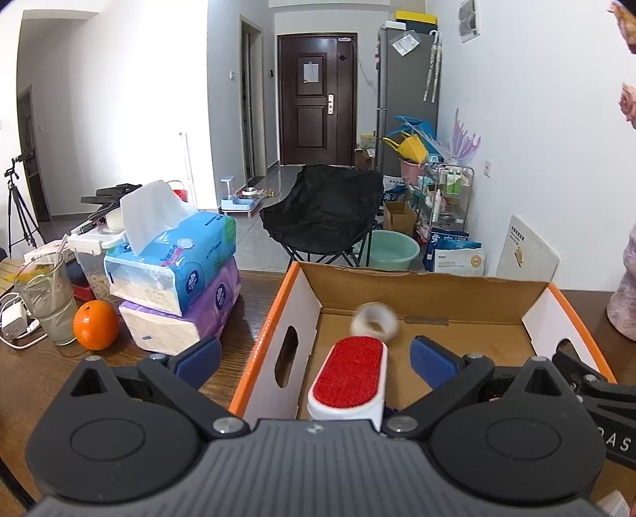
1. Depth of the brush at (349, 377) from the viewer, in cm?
21.2 cm
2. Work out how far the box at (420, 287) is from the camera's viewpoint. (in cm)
32.7 cm
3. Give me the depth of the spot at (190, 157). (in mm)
2335 mm
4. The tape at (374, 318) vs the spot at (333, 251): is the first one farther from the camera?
No
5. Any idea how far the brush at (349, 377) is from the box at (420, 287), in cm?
15.9 cm
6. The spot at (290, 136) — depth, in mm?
4219 mm
